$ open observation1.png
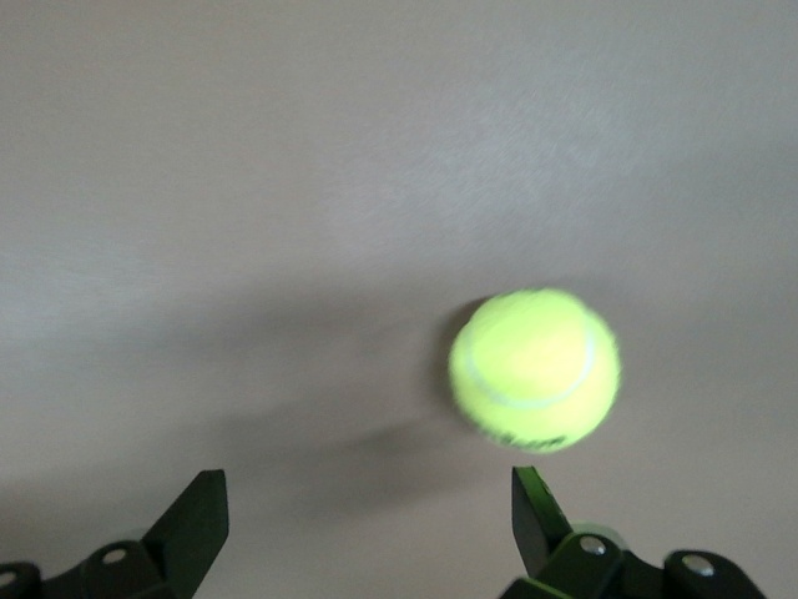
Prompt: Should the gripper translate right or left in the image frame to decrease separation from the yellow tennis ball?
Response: right

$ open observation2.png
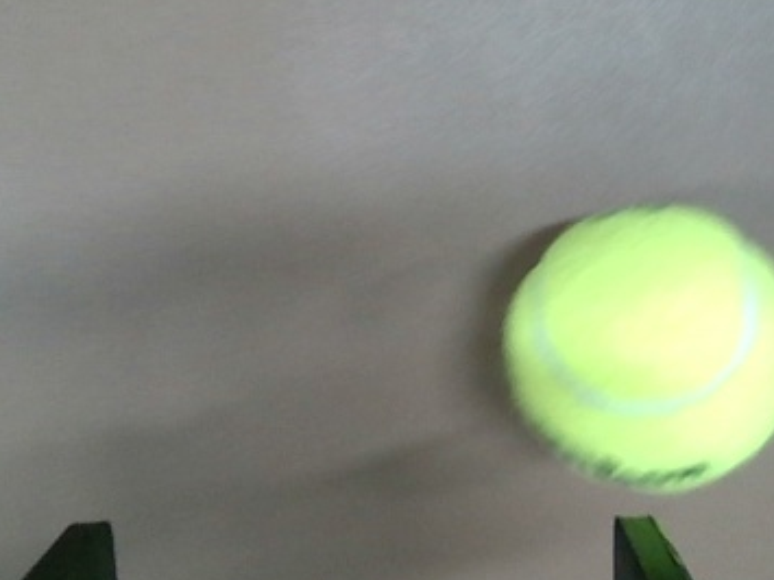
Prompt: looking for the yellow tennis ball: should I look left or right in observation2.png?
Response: right

